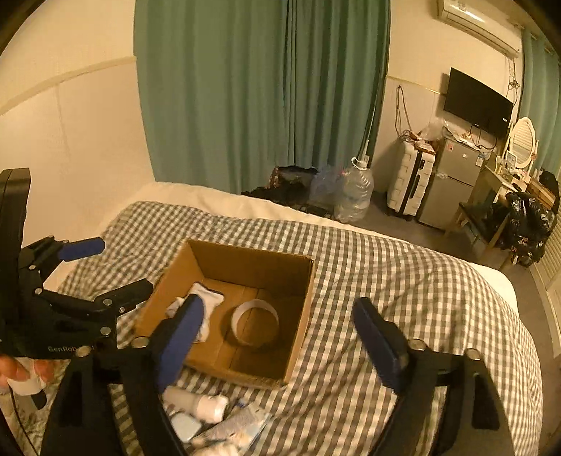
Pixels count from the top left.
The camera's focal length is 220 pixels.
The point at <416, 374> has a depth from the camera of 2 inches.
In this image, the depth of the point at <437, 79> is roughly 49 inches.
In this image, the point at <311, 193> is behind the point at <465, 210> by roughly 30 inches.
